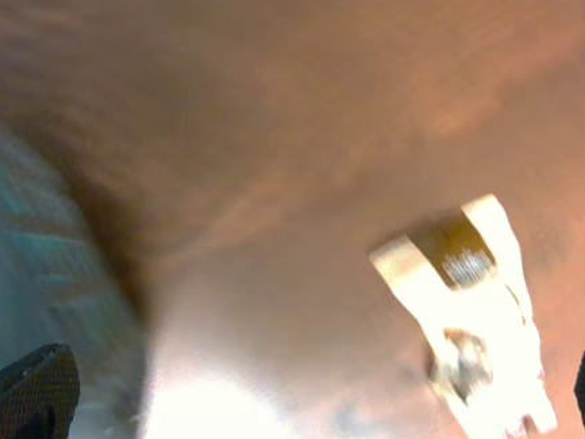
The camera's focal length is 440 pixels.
sensor-to-surface at column 146, row 346 distance (mm) = 383
the surface at column 293, row 141 depth (mm) = 411
sensor-to-surface at column 58, row 120 distance (mm) = 385
range the surface at column 58, row 120 to the surface at column 274, row 93 (mm) = 183
the surface at column 273, row 308 distance from viewpoint (mm) = 400
the surface at column 343, row 330 range from camera (mm) = 408
line length the surface at column 273, row 308 to the surface at column 343, row 330 (mm) = 69
